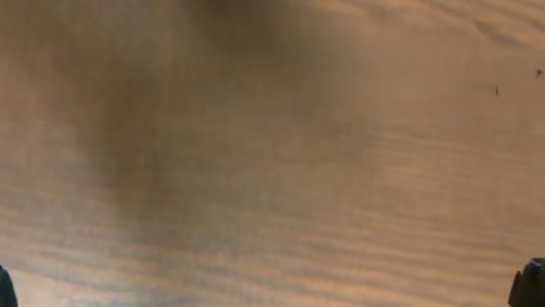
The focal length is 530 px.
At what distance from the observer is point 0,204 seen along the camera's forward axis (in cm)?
27.5

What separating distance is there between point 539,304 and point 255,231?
0.22 m

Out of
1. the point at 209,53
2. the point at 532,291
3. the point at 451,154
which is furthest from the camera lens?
the point at 451,154

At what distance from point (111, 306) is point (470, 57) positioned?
269mm

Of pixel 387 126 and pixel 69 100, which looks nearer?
pixel 69 100

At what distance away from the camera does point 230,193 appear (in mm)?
304

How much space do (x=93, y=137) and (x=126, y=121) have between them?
0.77 inches

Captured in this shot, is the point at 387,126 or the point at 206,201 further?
the point at 387,126

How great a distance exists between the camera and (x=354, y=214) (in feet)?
1.05

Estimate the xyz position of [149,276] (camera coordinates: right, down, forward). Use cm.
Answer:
(-6.5, 6.5, 28.8)

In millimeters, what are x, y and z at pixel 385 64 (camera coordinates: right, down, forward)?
(73, -58, 338)

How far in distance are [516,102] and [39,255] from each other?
0.31m

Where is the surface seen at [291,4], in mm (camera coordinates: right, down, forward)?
(12, -95, 329)

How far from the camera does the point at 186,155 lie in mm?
301

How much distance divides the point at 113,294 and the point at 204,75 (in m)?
0.13

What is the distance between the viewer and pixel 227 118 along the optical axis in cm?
30.9

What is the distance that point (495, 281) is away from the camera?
1.095ft

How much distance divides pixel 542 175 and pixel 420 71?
0.11 metres

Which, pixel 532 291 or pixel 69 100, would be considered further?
pixel 69 100

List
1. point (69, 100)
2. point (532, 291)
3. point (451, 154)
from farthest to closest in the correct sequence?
1. point (451, 154)
2. point (69, 100)
3. point (532, 291)

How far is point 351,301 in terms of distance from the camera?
0.31 m

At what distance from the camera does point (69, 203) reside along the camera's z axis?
28.3cm

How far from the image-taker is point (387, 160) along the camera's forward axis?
329mm
